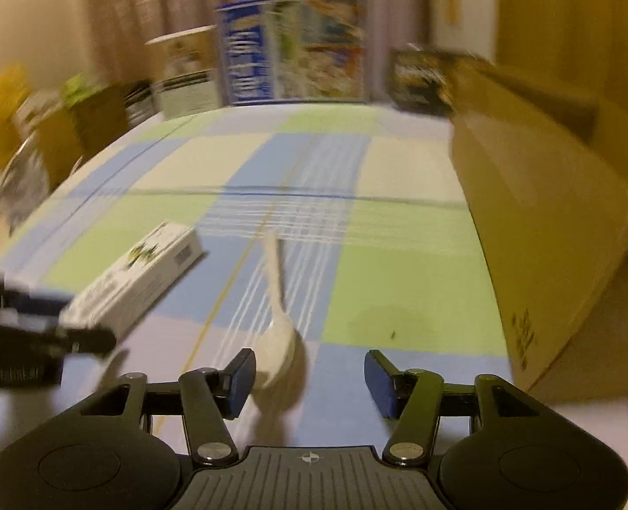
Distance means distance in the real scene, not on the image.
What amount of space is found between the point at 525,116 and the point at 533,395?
0.157 meters

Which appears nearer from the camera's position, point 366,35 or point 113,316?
point 113,316

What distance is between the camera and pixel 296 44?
0.514 m

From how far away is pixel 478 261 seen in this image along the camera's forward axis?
241 mm

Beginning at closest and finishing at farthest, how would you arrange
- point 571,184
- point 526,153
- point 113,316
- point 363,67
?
point 571,184 → point 526,153 → point 113,316 → point 363,67

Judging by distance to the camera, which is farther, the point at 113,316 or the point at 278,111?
the point at 278,111

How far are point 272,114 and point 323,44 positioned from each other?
0.535 ft

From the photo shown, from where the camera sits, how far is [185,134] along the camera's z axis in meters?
0.515

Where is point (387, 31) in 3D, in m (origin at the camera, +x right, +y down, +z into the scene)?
(0.316, -0.974, 1.154)

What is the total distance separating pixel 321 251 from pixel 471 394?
0.621 feet

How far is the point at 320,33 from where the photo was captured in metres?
0.493

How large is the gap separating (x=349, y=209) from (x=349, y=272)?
8.6 centimetres

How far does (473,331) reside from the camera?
19.0 cm

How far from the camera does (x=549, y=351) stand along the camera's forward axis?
120 mm

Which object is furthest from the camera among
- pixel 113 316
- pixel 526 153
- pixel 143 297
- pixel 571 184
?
pixel 143 297

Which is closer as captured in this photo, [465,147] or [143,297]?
[143,297]

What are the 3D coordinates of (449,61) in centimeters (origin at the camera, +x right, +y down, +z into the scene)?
(23.0, -33.4, 45.6)

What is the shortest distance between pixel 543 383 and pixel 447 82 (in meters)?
0.513

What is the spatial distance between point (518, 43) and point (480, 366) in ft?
2.310

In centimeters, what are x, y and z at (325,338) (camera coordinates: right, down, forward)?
(0.7, 5.1, 19.5)

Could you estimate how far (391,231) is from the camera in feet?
0.904

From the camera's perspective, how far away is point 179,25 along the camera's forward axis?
3.978 ft

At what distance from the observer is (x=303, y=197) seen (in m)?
0.325
